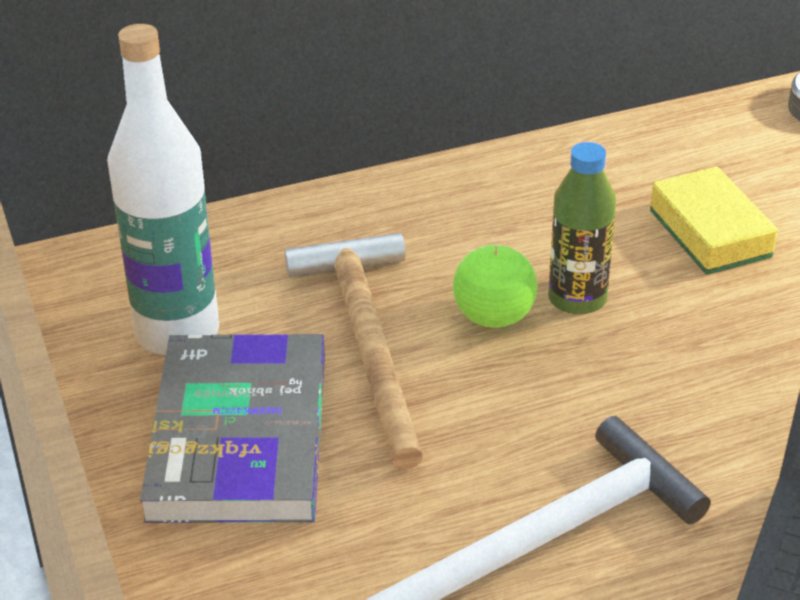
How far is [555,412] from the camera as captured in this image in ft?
4.425

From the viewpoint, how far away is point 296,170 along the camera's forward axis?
1842 mm

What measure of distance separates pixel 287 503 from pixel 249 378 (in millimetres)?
143

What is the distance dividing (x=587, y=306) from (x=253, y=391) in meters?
0.318

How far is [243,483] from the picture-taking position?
49.35 inches

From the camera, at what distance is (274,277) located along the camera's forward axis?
149.4 centimetres

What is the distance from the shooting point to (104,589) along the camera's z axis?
2.881 ft

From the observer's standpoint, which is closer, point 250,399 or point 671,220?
point 250,399

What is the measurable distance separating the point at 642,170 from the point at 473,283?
0.313m

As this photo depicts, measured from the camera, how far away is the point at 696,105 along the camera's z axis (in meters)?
1.713

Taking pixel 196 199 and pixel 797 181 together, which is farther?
pixel 797 181

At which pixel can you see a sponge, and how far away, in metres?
(712, 220), 1.497 metres

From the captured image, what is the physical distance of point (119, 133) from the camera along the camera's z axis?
1296 mm

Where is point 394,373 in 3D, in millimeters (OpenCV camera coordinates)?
(-5, 62, 1357)

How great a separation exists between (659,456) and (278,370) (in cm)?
32.6

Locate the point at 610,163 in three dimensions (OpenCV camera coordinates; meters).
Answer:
(0.214, -0.139, 1.631)

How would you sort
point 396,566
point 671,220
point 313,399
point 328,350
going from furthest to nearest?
point 671,220 → point 328,350 → point 313,399 → point 396,566

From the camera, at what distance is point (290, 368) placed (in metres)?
1.357
